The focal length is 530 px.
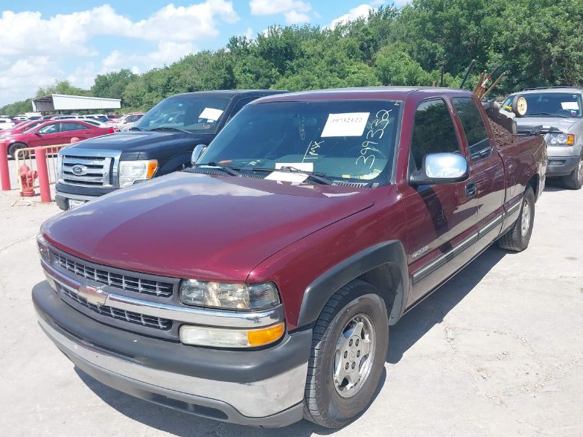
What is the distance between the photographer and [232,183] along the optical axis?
3512 mm

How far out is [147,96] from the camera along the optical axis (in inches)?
2653

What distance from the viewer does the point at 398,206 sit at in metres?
3.25

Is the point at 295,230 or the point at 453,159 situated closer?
the point at 295,230

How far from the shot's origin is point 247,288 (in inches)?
92.2

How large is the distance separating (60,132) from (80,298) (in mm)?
20841

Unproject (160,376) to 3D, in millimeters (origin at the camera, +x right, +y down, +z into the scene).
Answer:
(-608, 733, 2466)

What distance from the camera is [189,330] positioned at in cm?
244

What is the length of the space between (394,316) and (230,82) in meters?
41.3

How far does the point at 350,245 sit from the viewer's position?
2.81 meters

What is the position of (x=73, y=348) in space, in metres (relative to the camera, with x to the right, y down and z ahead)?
(-1.16, 0.69, 2.84)

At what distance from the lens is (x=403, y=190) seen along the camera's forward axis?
336 centimetres

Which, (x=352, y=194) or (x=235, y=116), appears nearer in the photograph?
(x=352, y=194)

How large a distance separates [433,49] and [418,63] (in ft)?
4.15

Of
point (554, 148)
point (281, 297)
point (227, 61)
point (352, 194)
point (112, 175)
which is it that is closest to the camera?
point (281, 297)

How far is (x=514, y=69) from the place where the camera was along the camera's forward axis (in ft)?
91.3

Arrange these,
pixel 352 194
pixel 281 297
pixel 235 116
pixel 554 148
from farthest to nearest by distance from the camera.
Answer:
pixel 554 148, pixel 235 116, pixel 352 194, pixel 281 297

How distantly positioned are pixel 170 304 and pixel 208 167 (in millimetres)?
1746

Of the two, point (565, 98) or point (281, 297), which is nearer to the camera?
point (281, 297)

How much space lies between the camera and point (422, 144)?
12.4 feet

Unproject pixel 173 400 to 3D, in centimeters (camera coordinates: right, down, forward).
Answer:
(-56, 86, 253)

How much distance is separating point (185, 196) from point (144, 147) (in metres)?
3.58

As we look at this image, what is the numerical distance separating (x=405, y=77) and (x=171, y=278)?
30.0 meters
